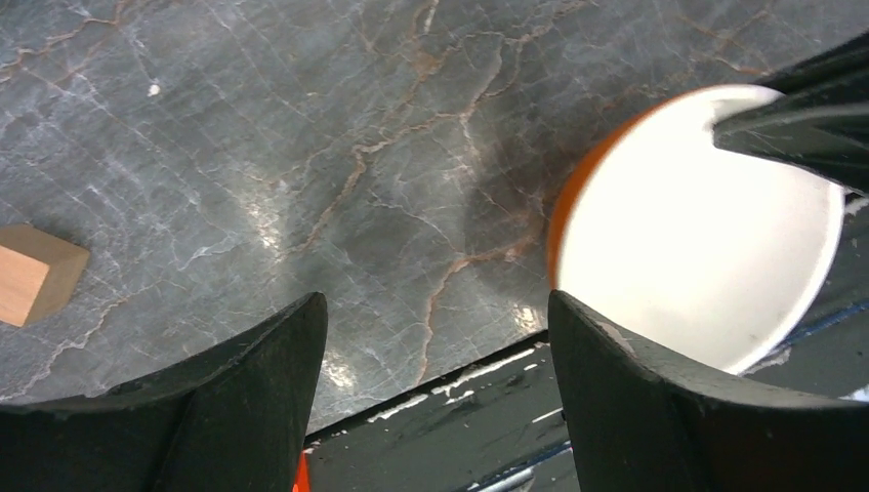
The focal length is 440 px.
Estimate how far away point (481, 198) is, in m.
0.200
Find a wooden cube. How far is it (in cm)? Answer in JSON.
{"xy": [43, 261], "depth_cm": 15.1}
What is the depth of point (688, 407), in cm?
6.5
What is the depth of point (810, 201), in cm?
16.7
